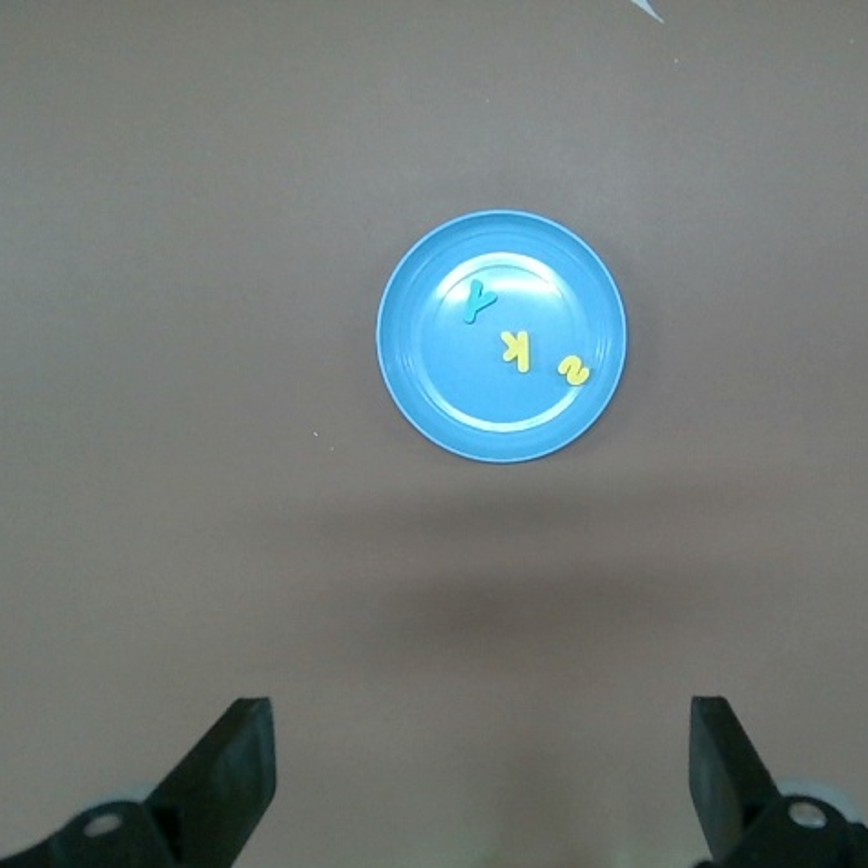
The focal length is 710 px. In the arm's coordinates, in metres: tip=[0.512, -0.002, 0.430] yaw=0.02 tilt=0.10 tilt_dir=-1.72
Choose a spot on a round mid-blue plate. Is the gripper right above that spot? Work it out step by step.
Round mid-blue plate: pixel (500, 314)
Going straight down, the gripper lands at: (525, 423)
Gap right in the picture ≈ -0.018 m
Gap up in the picture ≈ 0.088 m
Picture right, in the arm's axes = (cos(yaw), sin(yaw)) = (cos(0.02), sin(0.02)) = (1.000, 0.020)
Picture up, in the arm's axes = (-sin(yaw), cos(yaw)) = (-0.020, 1.000)
Move = gap right × picture right + gap up × picture up = -0.018 × (1.000, 0.020) + 0.088 × (-0.020, 1.000) = (-0.020, 0.088) m
Target = tip + move = (0.512, -0.002) + (-0.020, 0.088) = (0.492, 0.086) m
Length of the move = √((-0.020)² + 0.088²) = 0.090 m
Lined up (within 0.02 m)? 0.090 ≥ 0.02, so no
